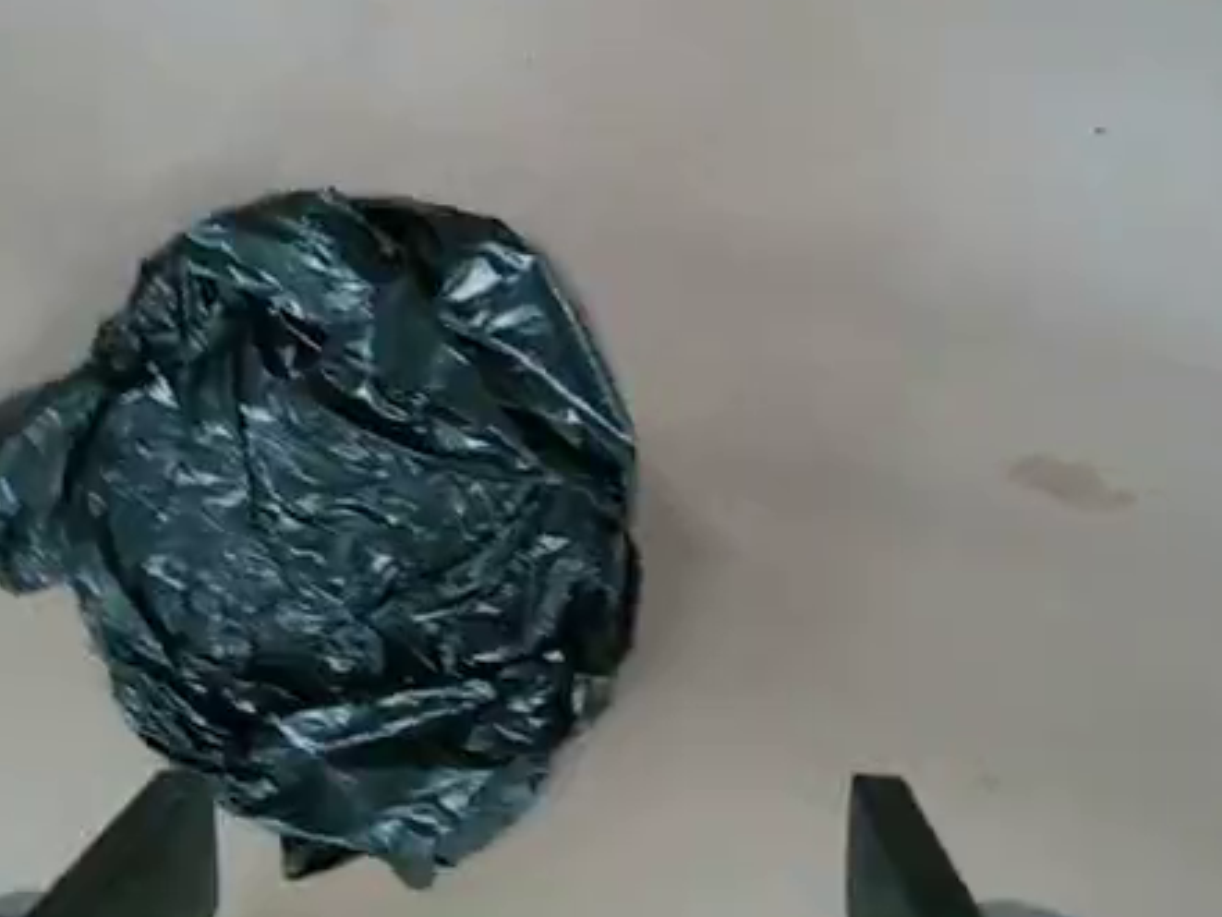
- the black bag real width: 33.0 centimeters
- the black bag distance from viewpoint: 60.0 centimeters
